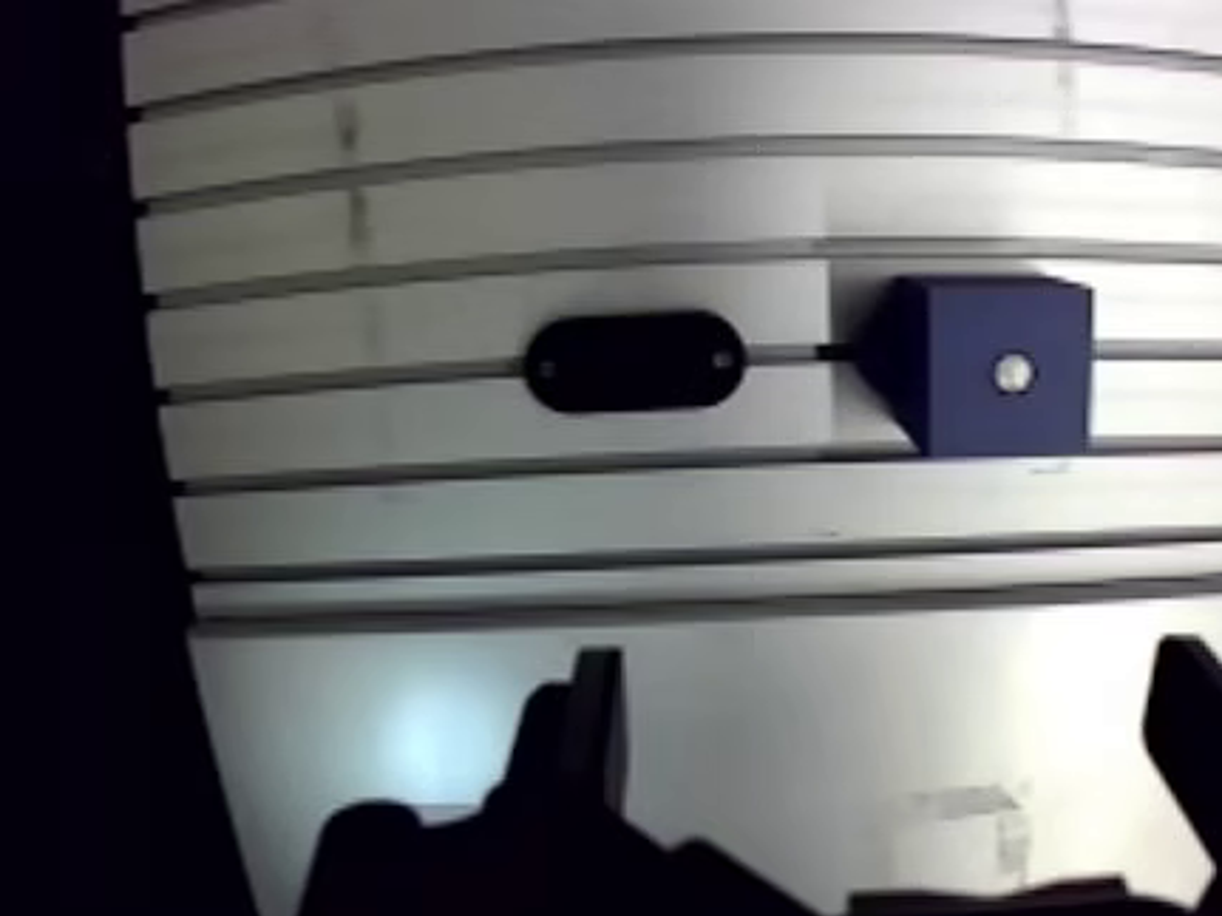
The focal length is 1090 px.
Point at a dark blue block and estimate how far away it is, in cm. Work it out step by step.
Position in the image: (954, 338)
Endpoints: (975, 276), (975, 455)
Size in the image = 455 − 276 = 179 px
True size ≈ 7.6 cm
Depth = focal length × true size ÷ size in the image = 1090 × 7.6 ÷ 179 = 46.3 cm
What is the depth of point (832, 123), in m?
0.48
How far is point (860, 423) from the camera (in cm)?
52.5
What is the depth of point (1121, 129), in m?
0.48
